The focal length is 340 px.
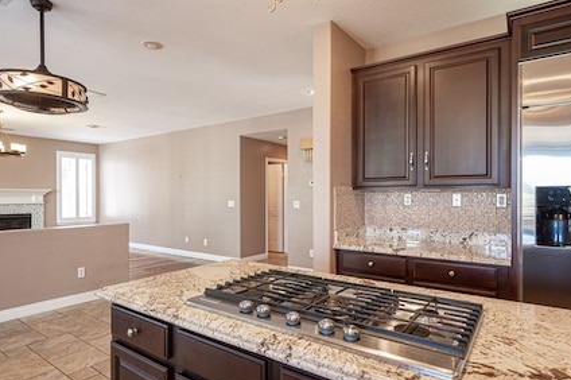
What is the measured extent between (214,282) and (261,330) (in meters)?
0.61

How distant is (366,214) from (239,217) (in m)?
3.44

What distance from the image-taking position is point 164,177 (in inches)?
301

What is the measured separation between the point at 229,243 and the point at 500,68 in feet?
16.8

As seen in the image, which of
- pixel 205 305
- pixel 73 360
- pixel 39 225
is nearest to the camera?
pixel 205 305

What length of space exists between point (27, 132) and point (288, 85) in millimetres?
6383

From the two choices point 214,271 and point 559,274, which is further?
point 559,274

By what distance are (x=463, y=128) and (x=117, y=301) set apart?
2.57 metres

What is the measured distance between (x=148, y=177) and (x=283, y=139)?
3408mm

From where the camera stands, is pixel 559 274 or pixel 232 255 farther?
pixel 232 255

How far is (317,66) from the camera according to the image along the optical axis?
2.91 metres

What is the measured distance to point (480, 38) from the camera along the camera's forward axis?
2.76 meters

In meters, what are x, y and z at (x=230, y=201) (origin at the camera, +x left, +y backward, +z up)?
(1.04, -6.48, -0.22)

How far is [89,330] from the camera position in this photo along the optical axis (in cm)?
326

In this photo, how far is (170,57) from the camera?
3.50m

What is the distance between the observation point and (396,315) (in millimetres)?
1055

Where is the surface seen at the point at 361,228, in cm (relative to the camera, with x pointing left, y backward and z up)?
(-72, -329, -37)

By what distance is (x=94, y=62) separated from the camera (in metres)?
3.60

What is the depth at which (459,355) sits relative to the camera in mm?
778

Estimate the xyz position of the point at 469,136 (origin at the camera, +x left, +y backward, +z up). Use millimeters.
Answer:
(-1375, -2630, 396)

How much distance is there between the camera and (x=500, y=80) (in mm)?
2522

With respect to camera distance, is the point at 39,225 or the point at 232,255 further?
the point at 39,225

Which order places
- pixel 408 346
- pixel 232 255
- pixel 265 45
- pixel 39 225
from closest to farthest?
pixel 408 346 → pixel 265 45 → pixel 232 255 → pixel 39 225
